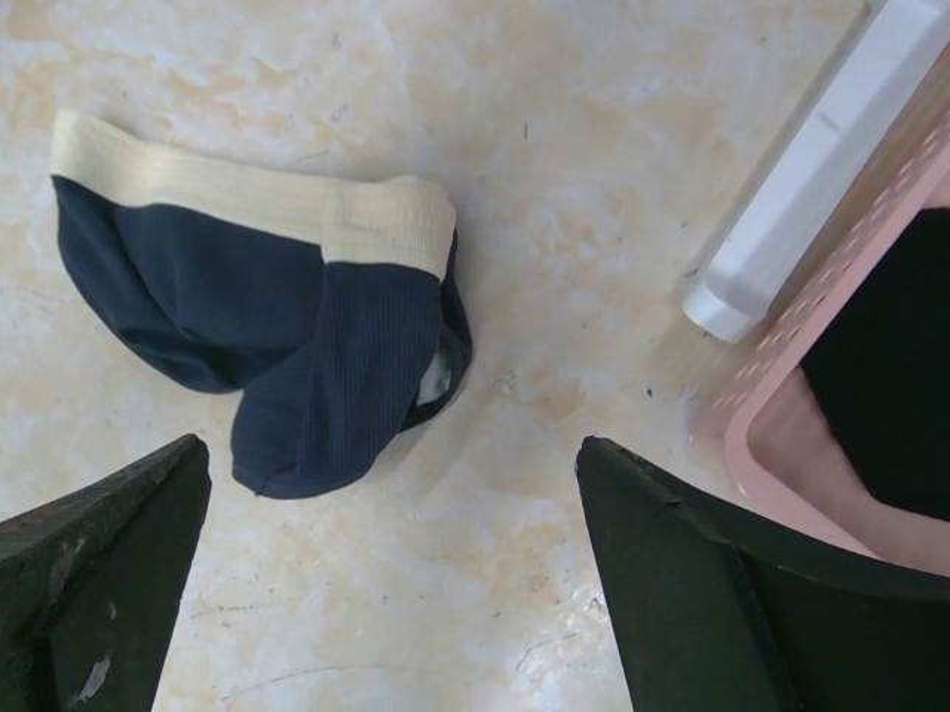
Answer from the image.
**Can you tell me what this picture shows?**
A crumpled dark garment with a pale waistband lies on a marbled tan floor between two black gripper fingers, with a long white object and a pink basket holding dark fabric to the right.

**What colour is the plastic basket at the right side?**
Light pink

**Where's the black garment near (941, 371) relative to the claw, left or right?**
right

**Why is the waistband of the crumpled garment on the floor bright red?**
It's actually cream, not red

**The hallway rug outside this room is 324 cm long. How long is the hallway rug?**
324 cm

